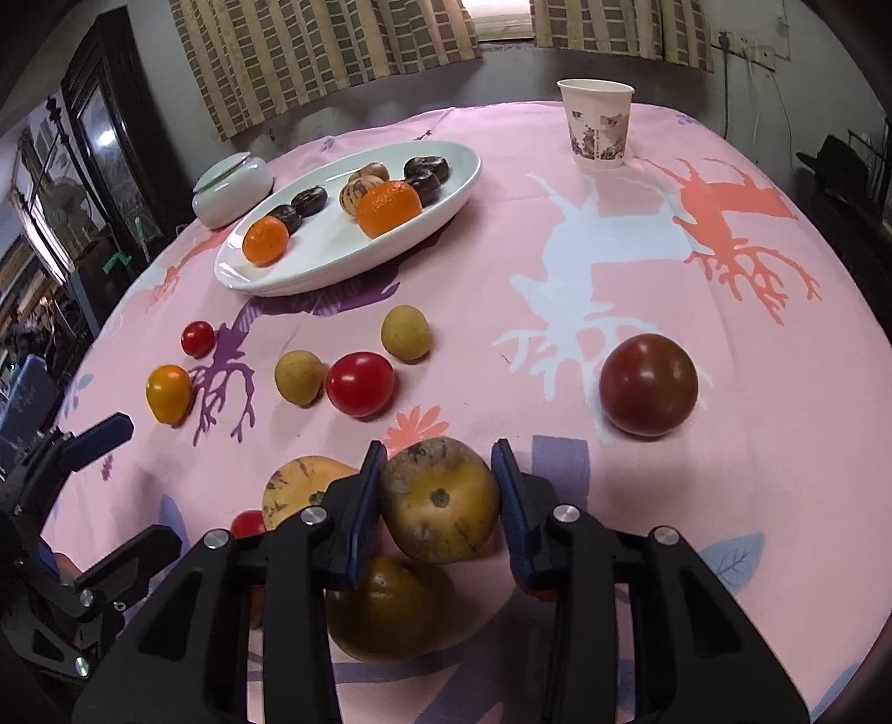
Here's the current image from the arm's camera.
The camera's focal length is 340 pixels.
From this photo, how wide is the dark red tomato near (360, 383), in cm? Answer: 3.2
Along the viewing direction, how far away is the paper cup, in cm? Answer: 20.8
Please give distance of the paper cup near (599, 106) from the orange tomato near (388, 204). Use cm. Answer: 20.4
